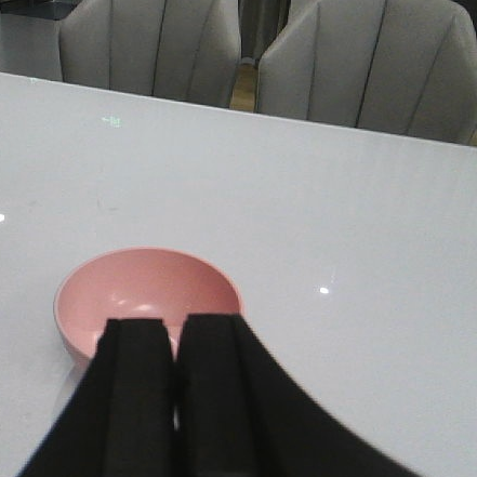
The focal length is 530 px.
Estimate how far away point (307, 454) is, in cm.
6.8
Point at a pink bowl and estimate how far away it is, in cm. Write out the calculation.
Location: (140, 282)
Edge pixels: (55, 314), (235, 286)
Apparent span = √((235 − 55)² + (314 − 286)²) = 182 px
Real span ≈ 13.5 cm
Depth = focal length × real span / apparent span = 530 × 13.5 / 182 = 39.3 cm
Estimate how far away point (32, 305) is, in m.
0.457
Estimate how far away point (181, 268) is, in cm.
43.5
